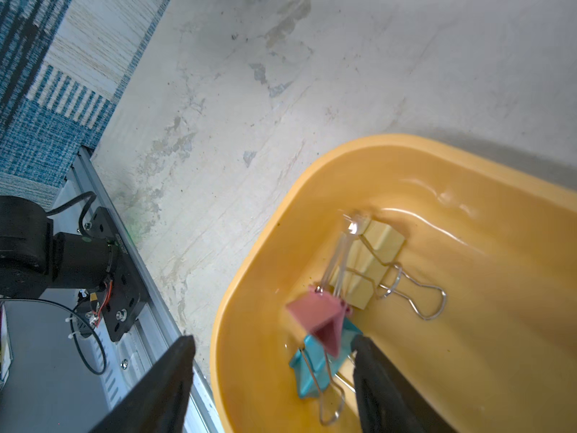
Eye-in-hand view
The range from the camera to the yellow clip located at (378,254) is 0.156 m.
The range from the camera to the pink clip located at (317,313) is 0.149 m.
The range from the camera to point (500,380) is 0.129 m.
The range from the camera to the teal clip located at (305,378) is 0.155 m.
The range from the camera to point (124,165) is 0.379 m.
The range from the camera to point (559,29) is 0.150 m.
